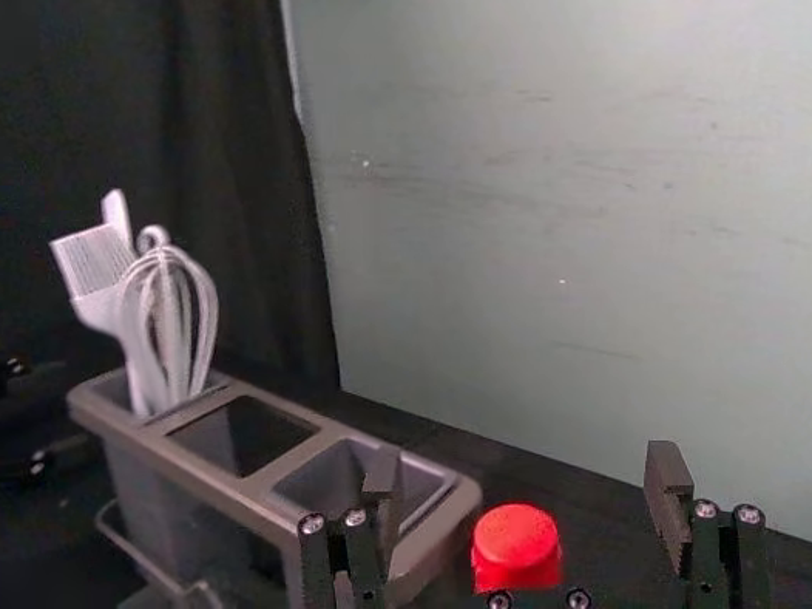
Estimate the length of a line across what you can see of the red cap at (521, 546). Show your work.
Physical span: about 2.8 cm
Endpoints: (473, 549), (558, 544)
Span in the image = sqrt((558 - 473)^2 + (549 - 544)^2) = 85 px
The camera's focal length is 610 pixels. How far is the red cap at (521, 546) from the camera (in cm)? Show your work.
Distance from the camera = focal length * physical span / span in the image = 610 * 2.8 / 85 = 20.1 cm
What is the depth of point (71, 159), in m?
0.778
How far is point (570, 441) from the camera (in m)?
0.874
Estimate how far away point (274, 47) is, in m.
0.895
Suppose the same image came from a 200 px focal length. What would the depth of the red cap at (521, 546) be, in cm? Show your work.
Distance from the camera = focal length * physical span / span in the image = 200 * 2.8 / 85 = 6.6 cm
